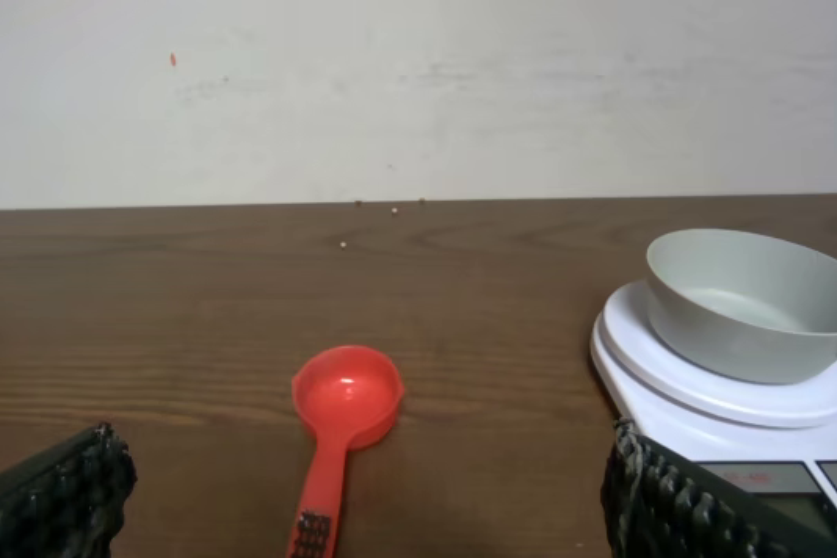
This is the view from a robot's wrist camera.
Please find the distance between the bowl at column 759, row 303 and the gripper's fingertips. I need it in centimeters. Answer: 36.1 centimetres, roughly.
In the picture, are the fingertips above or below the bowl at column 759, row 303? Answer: The fingertips appear below the bowl at column 759, row 303 in the picture.
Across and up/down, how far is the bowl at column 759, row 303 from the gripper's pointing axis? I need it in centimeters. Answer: In the gripper's own frame, pointing the fingers straight at the bowl at column 759, row 303 calls for a shift of 26.3 centimetres right and 9.0 centimetres down.
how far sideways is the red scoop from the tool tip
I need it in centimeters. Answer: It's 1.5 centimetres left.
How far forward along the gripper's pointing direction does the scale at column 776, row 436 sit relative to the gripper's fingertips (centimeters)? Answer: Still 13.9 centimetres.
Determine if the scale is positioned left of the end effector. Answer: No
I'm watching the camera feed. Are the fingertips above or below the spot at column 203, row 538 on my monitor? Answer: In the shot, the fingertips are above the spot at column 203, row 538.
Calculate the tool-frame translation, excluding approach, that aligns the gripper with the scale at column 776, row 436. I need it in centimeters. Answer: The gripper should go 22.1 centimetres right and 12.3 centimetres down.
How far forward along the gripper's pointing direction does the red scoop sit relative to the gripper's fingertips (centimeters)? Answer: Approx. 19.3 centimetres.
